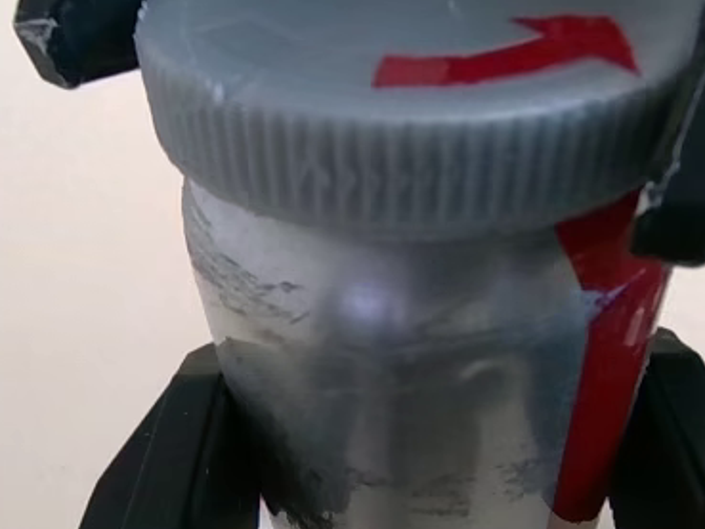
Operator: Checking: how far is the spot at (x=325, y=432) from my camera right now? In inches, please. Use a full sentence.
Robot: Seen from the camera, the spot at (x=325, y=432) lies at a depth of 3.6 inches.
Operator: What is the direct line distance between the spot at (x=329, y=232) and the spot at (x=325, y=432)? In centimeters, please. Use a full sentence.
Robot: Taking depth into account, the spot at (x=329, y=232) and the spot at (x=325, y=432) are 2.9 centimeters apart.
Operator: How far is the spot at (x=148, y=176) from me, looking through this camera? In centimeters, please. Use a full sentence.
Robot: The camera is separated from the spot at (x=148, y=176) by 43.0 centimeters.
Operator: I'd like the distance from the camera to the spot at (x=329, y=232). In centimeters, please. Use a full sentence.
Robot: From the lens, the spot at (x=329, y=232) is about 7.3 centimeters away.
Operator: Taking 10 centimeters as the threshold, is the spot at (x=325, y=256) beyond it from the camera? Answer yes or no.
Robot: No.
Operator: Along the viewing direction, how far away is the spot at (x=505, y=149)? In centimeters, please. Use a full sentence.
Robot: From the viewpoint of this photo, the spot at (x=505, y=149) is 6.3 centimeters away.
